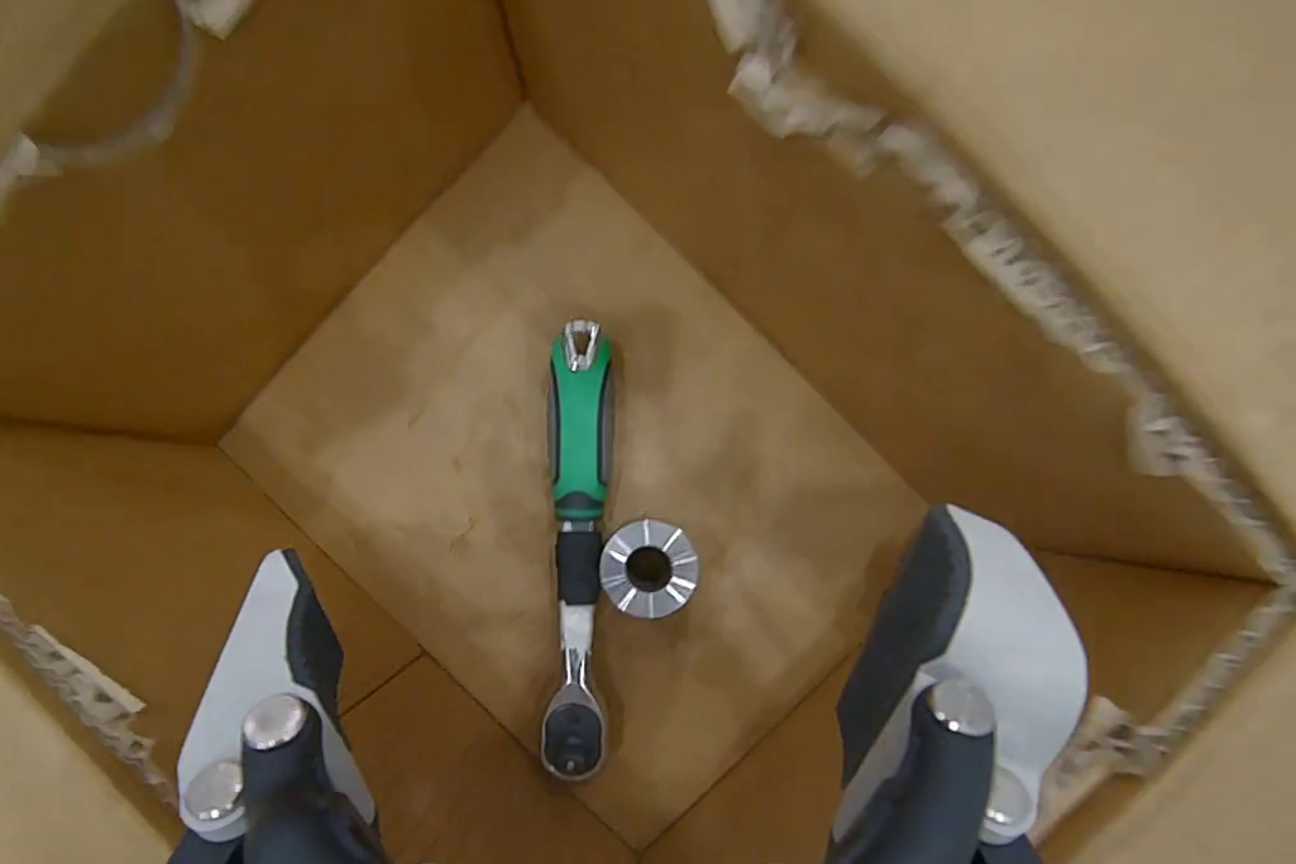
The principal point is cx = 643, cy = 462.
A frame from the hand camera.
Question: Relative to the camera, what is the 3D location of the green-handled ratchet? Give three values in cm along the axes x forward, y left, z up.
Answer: (26.8, 1.8, 5.4)

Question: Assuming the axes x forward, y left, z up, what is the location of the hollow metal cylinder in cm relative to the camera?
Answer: (25.1, -1.1, -3.2)

